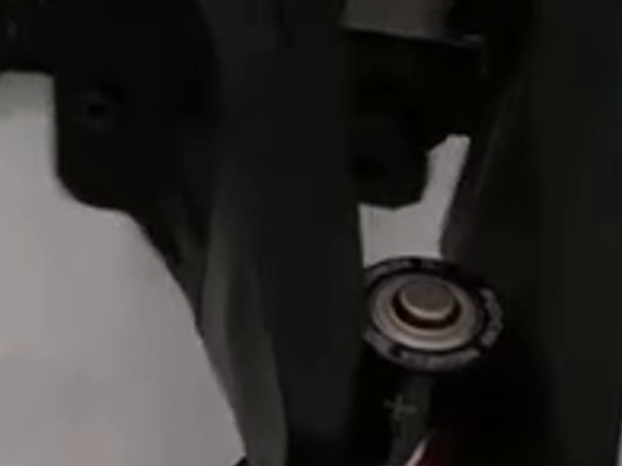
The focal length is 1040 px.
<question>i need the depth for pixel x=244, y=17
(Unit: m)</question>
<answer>0.100 m.</answer>
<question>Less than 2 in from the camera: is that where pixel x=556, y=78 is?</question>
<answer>No.</answer>
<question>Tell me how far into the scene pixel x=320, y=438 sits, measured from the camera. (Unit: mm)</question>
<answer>80 mm.</answer>
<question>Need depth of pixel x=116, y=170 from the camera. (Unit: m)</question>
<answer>0.129 m.</answer>
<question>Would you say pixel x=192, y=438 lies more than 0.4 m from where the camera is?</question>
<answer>No.</answer>
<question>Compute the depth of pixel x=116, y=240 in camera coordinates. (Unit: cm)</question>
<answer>42.8 cm.</answer>
